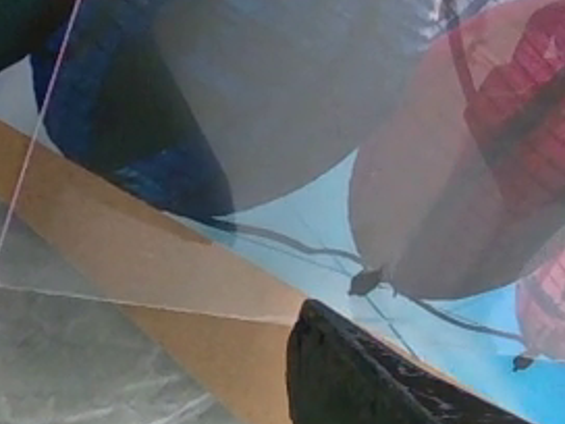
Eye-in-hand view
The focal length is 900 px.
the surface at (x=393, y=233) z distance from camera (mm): 178
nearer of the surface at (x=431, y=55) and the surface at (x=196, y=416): surface at (x=431, y=55)
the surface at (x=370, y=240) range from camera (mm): 177
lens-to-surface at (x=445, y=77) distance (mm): 164
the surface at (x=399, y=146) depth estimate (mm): 168
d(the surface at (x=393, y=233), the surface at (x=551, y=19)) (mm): 47
